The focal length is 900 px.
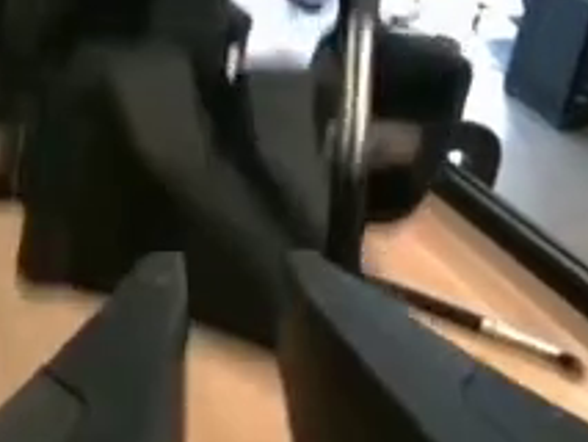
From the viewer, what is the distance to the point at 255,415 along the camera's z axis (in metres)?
0.404

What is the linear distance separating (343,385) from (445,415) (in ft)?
0.048

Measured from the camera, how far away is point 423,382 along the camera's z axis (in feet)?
0.247

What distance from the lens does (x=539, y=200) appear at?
2920 millimetres

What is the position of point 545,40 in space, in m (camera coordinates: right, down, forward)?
(0.940, -0.696, 3.546)

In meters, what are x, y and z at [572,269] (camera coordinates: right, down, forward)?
(0.160, 0.027, 0.559)

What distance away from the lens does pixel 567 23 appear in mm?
3439

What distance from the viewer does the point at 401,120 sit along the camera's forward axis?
238 millimetres

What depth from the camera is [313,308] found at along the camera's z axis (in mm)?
92

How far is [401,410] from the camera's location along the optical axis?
0.236 feet

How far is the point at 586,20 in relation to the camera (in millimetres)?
3353

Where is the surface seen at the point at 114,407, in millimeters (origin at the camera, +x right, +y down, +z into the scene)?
(-14, 14, 68)

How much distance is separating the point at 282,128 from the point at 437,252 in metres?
0.393

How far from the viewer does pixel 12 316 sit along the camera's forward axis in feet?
1.408

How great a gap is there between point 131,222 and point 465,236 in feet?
1.452
